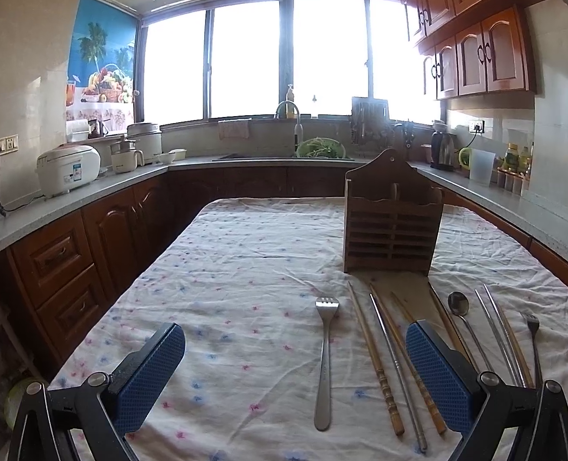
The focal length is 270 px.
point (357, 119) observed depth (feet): 5
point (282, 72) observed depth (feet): 6
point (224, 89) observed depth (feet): 7
